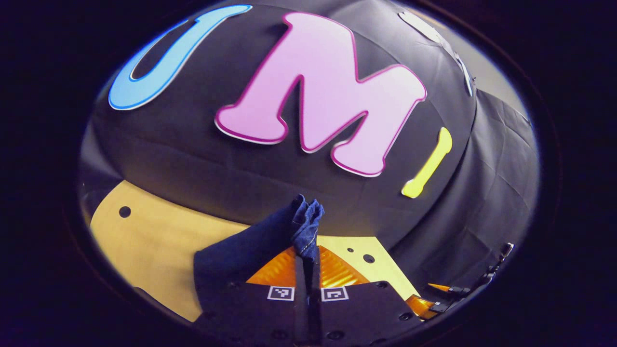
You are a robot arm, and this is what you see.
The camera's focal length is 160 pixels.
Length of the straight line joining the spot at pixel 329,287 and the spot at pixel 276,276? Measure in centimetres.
3.6 cm.

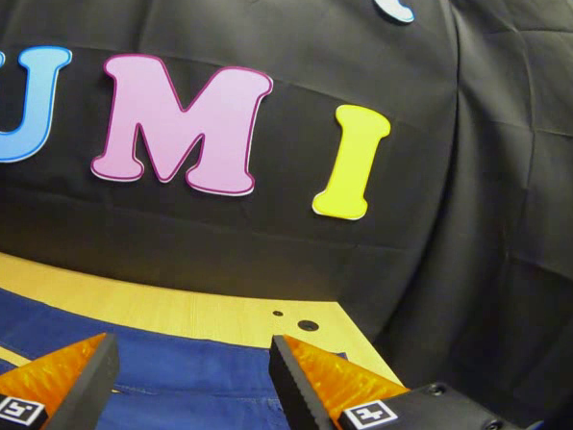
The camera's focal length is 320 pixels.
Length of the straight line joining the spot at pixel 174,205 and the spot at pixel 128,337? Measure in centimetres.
35.0 cm.

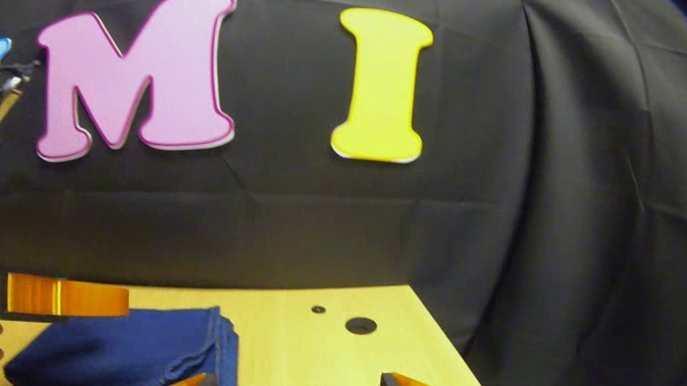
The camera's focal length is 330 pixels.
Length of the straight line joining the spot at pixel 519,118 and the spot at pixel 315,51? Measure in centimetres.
44.0 cm.

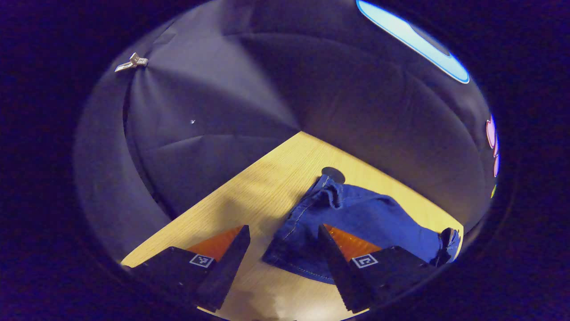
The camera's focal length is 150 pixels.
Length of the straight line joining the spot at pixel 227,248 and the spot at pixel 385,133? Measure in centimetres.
35.6 cm.

